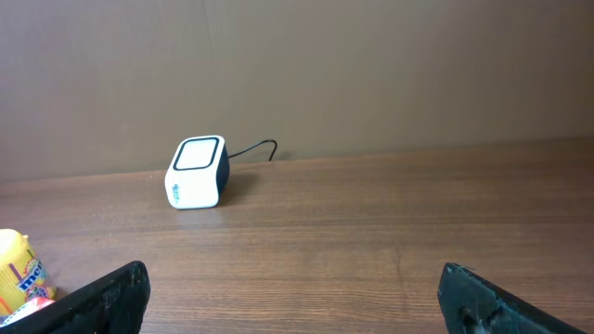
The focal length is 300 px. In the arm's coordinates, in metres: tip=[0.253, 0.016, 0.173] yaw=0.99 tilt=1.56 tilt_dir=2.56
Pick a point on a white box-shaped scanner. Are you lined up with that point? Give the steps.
White box-shaped scanner: at (197, 176)
Spot straight below the gripper: below the image
Gap right in the image ≈ -0.177 m
Gap up in the image ≈ 0.361 m
Image right, in the arm's axes = (cos(yaw), sin(yaw)) = (cos(0.99), sin(0.99)) = (0.549, 0.836)
Image up, in the arm's axes = (-sin(yaw), cos(yaw)) = (-0.836, 0.549)
Move = gap right × image right + gap up × image up = -0.177 × (0.549, 0.836) + 0.361 × (-0.836, 0.549) = (-0.399, 0.050) m
Goal = tip + move = (0.253, 0.016) + (-0.399, 0.050) = (-0.146, 0.066) m
Length of the move = √((-0.399)² + 0.050²) = 0.402 m
Lined up (within 0.02 m)? 0.402 ≥ 0.02, so no
